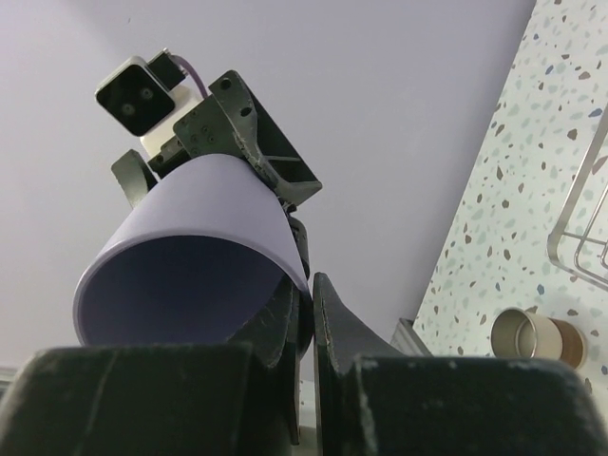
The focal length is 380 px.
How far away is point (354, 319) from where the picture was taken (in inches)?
3.66

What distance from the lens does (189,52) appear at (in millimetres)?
660

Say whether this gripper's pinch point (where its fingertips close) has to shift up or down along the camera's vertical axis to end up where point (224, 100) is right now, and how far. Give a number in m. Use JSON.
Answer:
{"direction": "up", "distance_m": 0.103}

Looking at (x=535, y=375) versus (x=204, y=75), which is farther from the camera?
(x=204, y=75)

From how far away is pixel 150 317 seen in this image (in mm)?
147

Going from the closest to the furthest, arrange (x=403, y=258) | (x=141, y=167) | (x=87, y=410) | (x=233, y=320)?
(x=87, y=410)
(x=233, y=320)
(x=141, y=167)
(x=403, y=258)

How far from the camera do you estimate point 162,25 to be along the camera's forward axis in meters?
0.642

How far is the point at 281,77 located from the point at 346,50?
0.428 feet

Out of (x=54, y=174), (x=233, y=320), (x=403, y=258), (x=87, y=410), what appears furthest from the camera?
(x=403, y=258)

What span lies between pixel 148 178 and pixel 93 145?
549 millimetres

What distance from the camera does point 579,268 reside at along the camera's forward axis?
479mm

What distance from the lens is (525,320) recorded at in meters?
0.483

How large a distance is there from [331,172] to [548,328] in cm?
46.8

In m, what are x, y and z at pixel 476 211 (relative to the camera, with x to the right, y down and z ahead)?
(0.318, -0.043, 0.718)

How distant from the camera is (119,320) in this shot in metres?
0.133

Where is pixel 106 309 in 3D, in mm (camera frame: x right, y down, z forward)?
(-71, 26, 129)

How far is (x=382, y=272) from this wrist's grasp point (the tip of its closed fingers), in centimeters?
72.7

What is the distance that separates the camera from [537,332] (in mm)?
433

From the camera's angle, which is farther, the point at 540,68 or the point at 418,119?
the point at 418,119

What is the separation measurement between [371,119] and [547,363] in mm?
752

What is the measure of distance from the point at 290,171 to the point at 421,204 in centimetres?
63.2

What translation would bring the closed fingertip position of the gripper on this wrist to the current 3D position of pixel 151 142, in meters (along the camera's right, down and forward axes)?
(-0.118, -0.085, 0.127)

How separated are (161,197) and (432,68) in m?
0.728

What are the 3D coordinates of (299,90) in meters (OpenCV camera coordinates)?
(-0.022, -0.270, 0.704)

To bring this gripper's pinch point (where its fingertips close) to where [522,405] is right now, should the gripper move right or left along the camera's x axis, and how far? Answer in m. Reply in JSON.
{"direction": "right", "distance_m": 0.019}

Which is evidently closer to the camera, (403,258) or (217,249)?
(217,249)

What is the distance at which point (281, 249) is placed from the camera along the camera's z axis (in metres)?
0.121
